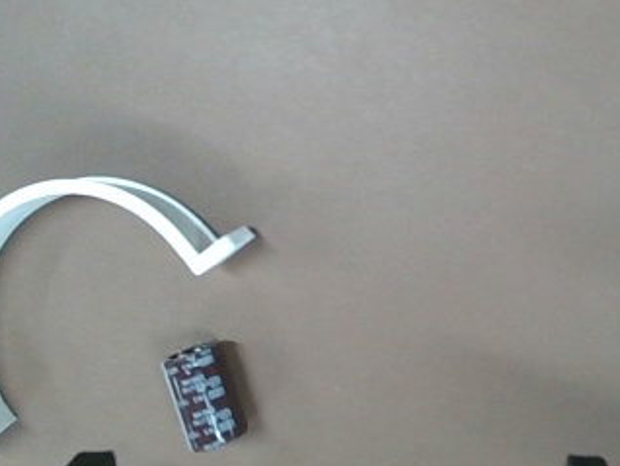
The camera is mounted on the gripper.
(1) Distance of the point at (153, 258) from camera < 20 centimeters? (Y/N)
Solution: N
(2) How far is the point at (426, 110) to the point at (361, 275), in centimeters?
Solution: 8.5
(3) What distance is there between the point at (246, 283) and the point at (22, 155), in centimeters?
Solution: 13.8
(4) Compared with the point at (426, 110), is the point at (22, 155) closer to the camera? (Y/N)
Solution: N
(5) Using depth, how far is the point at (153, 258) from the point at (16, 90), in centimeters?
Solution: 11.3
